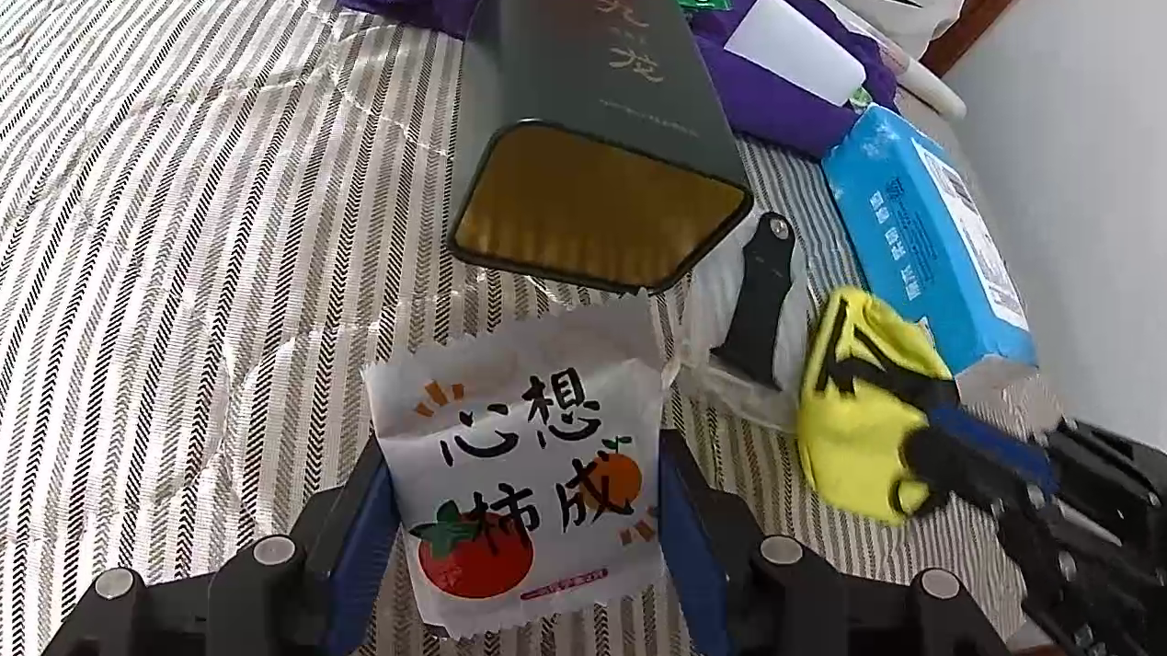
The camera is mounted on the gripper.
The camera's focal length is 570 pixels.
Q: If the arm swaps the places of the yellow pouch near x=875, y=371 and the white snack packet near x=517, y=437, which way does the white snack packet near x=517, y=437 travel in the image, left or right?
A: Right.
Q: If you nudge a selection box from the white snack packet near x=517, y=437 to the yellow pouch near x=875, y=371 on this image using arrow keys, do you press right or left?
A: Right.
